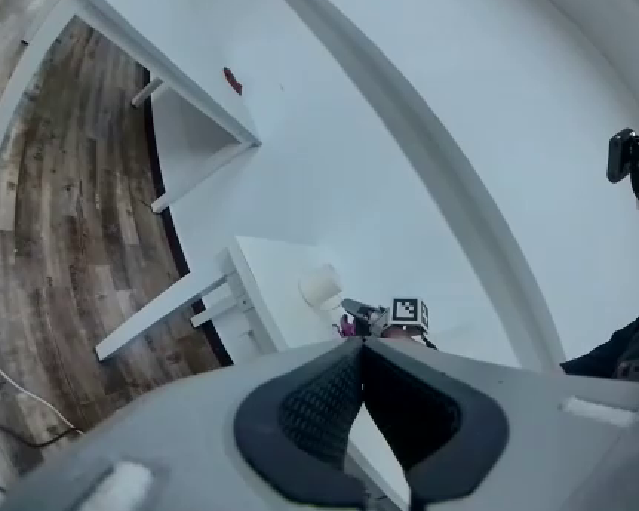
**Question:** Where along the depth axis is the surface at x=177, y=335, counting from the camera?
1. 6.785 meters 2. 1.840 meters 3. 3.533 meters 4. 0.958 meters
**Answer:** 4

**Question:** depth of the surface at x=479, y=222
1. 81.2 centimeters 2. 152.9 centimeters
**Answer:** 1

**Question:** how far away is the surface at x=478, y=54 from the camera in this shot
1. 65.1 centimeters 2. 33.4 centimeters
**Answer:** 1

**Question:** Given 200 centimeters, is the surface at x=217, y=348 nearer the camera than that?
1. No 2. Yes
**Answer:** 2

